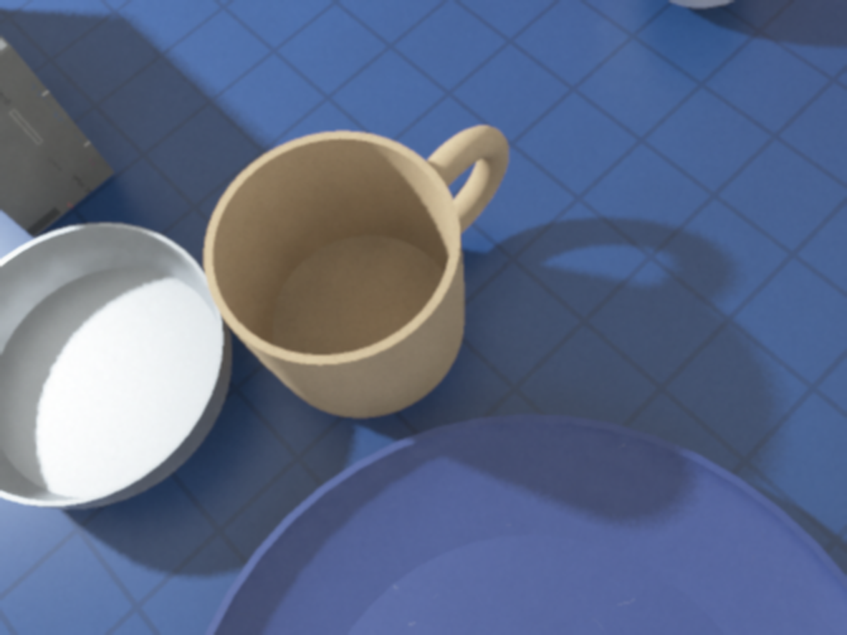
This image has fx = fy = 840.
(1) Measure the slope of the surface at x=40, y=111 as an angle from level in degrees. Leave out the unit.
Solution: 90
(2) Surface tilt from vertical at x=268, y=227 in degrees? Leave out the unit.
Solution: 2
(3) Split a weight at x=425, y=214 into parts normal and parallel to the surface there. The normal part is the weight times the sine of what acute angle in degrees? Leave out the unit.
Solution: 2
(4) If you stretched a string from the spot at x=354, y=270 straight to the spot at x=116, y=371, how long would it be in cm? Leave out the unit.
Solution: 8.7
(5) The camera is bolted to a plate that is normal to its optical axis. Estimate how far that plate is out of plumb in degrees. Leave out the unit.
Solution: 68
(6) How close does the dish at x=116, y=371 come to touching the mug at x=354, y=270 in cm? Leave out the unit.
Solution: 0.6
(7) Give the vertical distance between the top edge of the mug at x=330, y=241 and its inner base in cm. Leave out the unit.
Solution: 5.8
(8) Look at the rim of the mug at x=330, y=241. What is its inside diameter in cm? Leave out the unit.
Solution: 6.7
